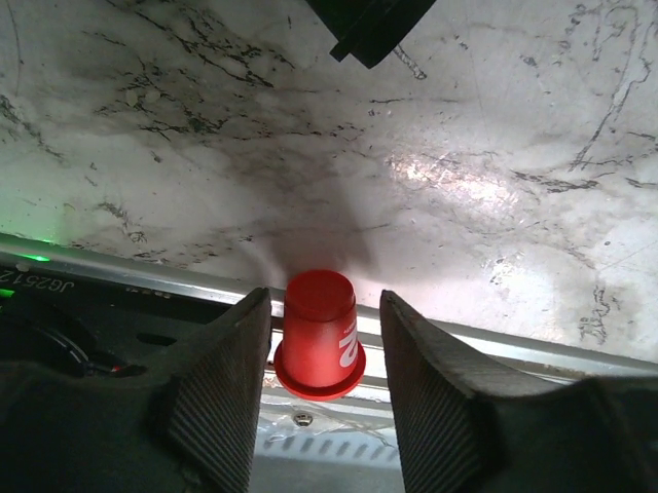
In this photo, of the point at [141, 156] and the point at [348, 42], the one closer to the camera is the point at [348, 42].
From the viewpoint of this photo, the point at [341, 118] is 118 mm away.
Weighing the point at [123, 146] against the point at [382, 290] for camera distance, the nearer is the point at [123, 146].
